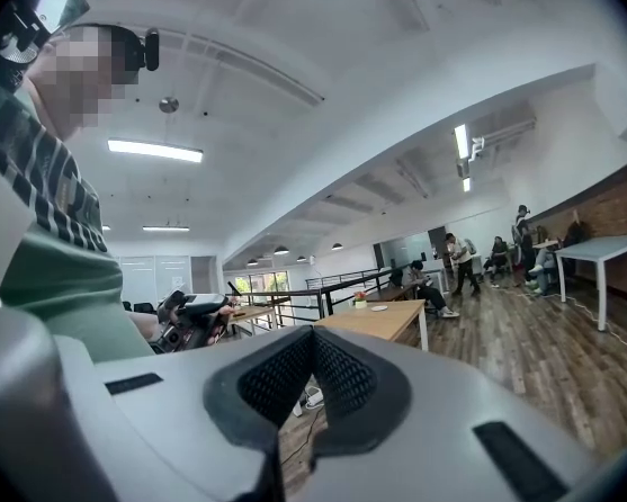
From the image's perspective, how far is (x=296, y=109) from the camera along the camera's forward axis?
2.096 metres

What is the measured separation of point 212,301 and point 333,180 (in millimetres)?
1767

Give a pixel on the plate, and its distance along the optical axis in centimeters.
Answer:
[381, 308], 149.4 centimeters

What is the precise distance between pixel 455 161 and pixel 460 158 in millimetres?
1441

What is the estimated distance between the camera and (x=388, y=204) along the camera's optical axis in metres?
6.963

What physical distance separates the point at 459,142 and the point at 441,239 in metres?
5.793

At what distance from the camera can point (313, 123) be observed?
199.2 cm

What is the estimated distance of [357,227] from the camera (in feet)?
27.064

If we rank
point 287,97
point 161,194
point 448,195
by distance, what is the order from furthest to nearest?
point 448,195 → point 161,194 → point 287,97

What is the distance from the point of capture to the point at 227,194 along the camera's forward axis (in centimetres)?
422.6

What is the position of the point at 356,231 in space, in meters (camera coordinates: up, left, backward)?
(0.982, -2.144, -8.317)

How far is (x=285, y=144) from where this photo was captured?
8.254 feet

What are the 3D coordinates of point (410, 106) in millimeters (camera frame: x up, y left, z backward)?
(1247, -839, -1067)

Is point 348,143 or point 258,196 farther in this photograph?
point 258,196

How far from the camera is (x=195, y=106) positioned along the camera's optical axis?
1.648 metres

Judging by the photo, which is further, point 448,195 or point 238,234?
point 448,195

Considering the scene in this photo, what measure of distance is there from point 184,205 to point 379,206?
294.01 inches

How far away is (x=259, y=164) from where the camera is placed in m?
3.257
